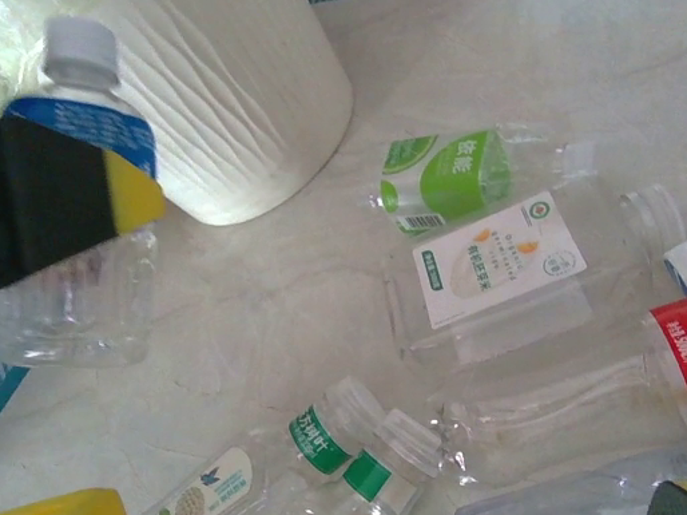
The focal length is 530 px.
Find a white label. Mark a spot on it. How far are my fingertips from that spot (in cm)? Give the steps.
Where the fingertips would meet: pixel (387, 513), depth ≈ 9.3 cm
White label: pixel (520, 249), depth ≈ 29.1 cm
Forward = object depth - fingertip depth = 29.1 - 9.3 = 19.8 cm
Right of the fingertips ≈ 7.7 cm
Down from the fingertips ≈ -7.1 cm
Distance = √(forward² + right² + down²) = √(19.8² + 7.7² + (-7.1)²) = 22.4 cm
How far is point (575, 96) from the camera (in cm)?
39.3
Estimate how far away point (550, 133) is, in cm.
38.7
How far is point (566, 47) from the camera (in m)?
0.422
